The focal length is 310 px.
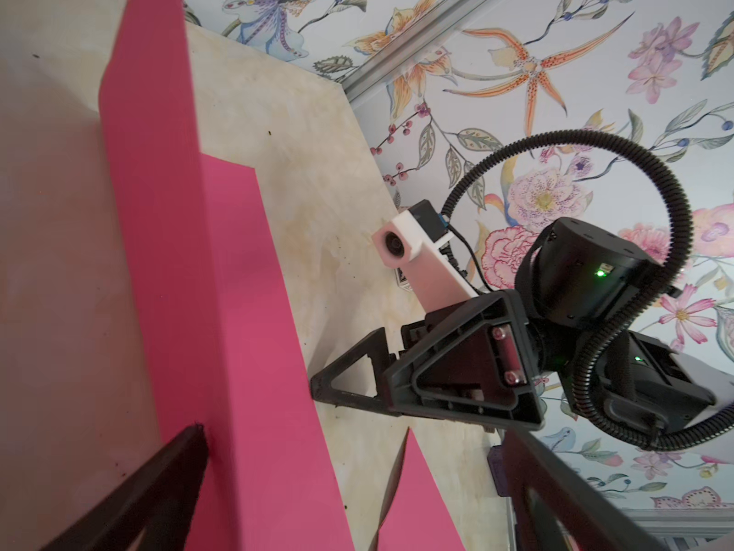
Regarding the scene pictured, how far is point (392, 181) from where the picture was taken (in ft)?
2.049

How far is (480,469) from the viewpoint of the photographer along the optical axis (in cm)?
48.7

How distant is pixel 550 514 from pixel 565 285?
17.4cm

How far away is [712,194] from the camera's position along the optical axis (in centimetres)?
49.1

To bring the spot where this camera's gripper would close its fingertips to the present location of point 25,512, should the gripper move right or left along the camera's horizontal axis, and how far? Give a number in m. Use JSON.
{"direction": "left", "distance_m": 0.103}

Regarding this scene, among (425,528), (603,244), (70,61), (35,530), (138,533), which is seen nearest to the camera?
(138,533)

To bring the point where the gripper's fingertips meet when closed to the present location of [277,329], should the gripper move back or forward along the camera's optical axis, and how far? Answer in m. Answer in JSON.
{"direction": "forward", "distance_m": 0.114}

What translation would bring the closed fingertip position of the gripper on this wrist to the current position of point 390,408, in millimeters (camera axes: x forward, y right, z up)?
(44, 14, -7)

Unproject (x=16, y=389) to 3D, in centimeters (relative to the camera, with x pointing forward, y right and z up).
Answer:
(9.9, -11.8, -3.6)

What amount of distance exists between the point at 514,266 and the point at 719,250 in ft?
0.966

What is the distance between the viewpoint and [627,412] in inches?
9.01

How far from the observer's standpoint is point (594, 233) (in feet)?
0.737

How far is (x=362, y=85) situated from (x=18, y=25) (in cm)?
50.3

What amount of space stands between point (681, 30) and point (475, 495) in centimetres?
66.5

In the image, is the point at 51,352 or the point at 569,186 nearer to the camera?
the point at 51,352

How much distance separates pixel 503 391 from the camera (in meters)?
0.160

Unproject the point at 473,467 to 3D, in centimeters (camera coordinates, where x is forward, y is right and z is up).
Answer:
(45.9, 15.2, -26.0)

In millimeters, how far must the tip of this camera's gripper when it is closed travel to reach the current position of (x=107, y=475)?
98

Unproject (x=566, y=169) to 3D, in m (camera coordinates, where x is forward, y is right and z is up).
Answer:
(0.534, 0.338, 0.170)

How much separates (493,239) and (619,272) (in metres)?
0.415

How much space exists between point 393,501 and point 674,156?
2.006 feet

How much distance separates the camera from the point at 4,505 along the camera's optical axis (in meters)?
0.091

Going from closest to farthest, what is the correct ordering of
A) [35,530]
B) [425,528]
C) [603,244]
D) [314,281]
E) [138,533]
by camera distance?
[138,533] < [35,530] < [603,244] < [314,281] < [425,528]

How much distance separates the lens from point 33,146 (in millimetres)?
123

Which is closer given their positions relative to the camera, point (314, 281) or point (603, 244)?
point (603, 244)

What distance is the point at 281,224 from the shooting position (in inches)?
9.96

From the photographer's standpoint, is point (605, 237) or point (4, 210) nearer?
point (4, 210)
